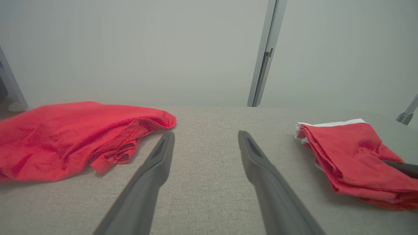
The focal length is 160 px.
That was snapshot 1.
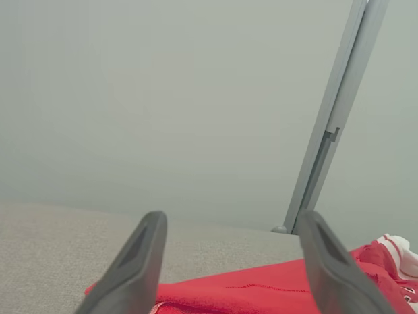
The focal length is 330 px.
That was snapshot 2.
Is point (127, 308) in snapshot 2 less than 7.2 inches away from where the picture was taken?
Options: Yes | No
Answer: Yes
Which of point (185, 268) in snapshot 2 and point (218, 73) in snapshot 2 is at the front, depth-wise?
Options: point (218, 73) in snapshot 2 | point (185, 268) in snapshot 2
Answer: point (185, 268) in snapshot 2
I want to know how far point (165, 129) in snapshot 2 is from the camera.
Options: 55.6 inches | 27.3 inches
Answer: 27.3 inches
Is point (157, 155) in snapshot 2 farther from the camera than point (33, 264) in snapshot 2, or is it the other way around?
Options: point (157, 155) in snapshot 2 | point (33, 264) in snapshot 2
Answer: point (157, 155) in snapshot 2
